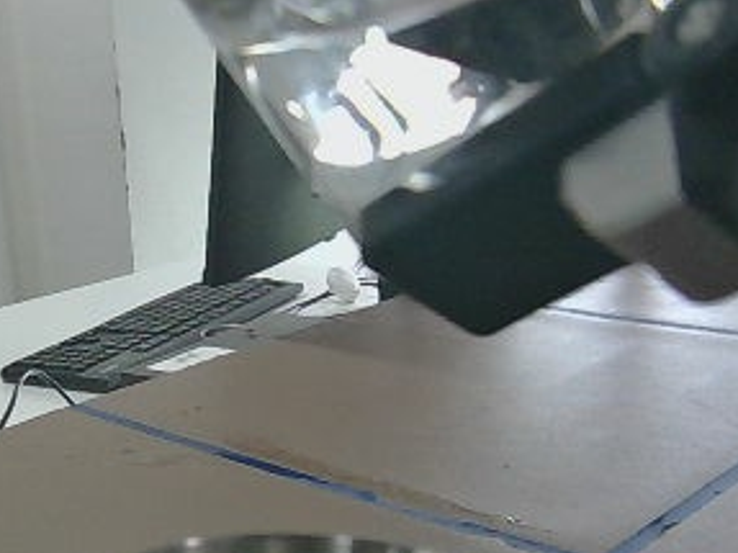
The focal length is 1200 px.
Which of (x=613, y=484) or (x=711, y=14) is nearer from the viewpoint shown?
(x=711, y=14)

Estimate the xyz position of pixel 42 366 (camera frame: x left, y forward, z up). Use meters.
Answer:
(0.339, 1.214, -0.092)

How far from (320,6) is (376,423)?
65.0 cm

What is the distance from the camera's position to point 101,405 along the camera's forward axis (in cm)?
80.6

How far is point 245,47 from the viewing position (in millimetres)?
125

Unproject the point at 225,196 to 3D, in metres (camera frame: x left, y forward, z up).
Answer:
(0.118, 0.990, 0.066)

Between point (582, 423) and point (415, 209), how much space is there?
2.090ft

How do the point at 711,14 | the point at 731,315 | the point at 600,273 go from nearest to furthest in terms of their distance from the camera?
the point at 711,14, the point at 600,273, the point at 731,315

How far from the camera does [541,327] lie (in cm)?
96.8

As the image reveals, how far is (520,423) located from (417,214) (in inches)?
24.95

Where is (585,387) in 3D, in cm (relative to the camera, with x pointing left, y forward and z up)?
(-14.1, 81.9, -7.4)

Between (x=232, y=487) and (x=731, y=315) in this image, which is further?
(x=731, y=315)

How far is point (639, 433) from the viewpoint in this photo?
73.3 cm

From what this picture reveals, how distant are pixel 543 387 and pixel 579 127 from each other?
0.713m

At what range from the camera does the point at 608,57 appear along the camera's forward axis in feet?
0.400

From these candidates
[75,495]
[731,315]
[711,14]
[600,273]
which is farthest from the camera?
[731,315]

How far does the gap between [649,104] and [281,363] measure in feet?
2.585

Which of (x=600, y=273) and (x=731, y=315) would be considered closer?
(x=600, y=273)

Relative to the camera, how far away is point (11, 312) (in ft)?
5.011

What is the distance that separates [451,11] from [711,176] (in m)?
0.030

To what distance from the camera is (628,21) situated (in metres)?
0.123

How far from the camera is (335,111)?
12.9cm

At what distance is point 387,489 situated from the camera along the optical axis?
25.60 inches
